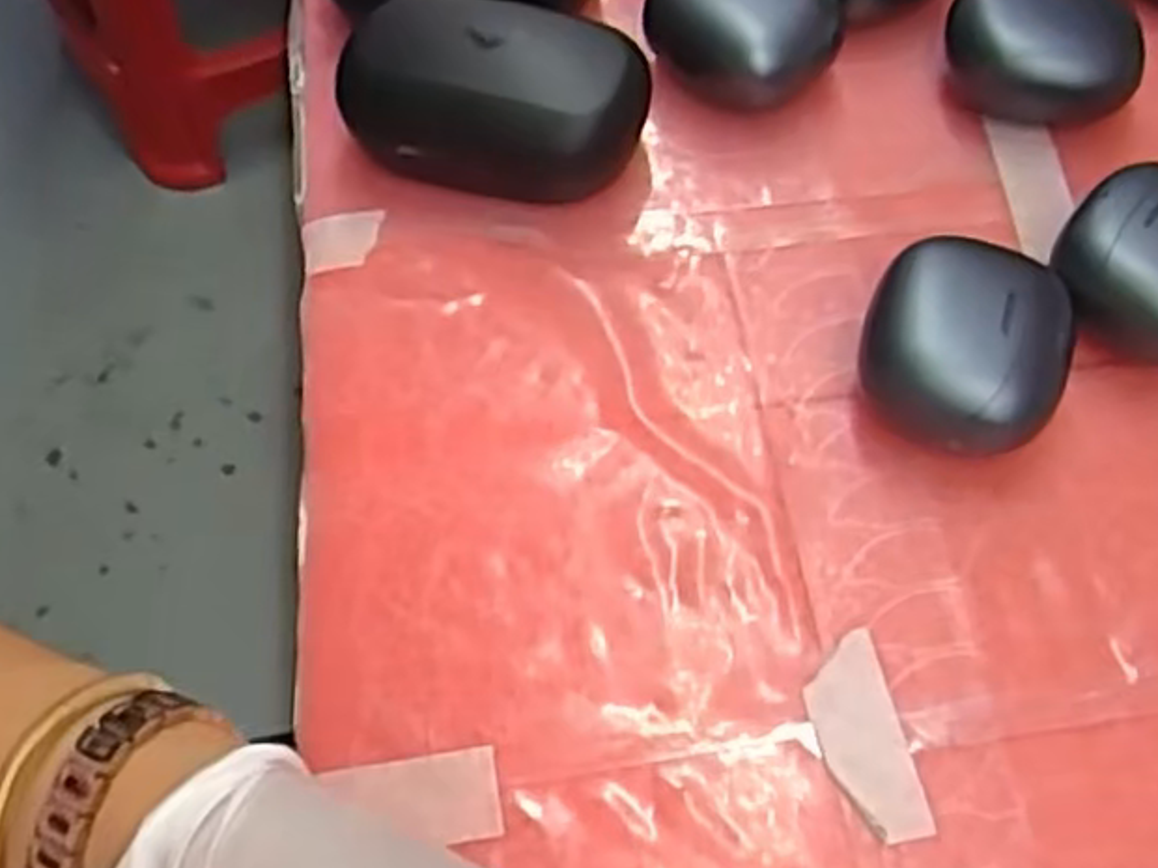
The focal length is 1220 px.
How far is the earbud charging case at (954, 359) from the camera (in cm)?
31.1
